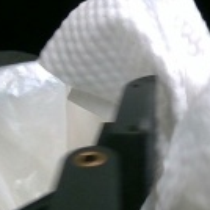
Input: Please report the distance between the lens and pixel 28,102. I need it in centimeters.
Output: 21.6 centimeters
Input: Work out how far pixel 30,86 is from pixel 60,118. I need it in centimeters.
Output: 2.7 centimeters
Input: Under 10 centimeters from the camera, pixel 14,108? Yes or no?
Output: no
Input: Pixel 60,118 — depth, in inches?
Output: 8.8 inches
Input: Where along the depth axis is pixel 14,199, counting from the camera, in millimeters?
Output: 211 millimeters
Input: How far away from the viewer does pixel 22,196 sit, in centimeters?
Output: 21.6 centimeters
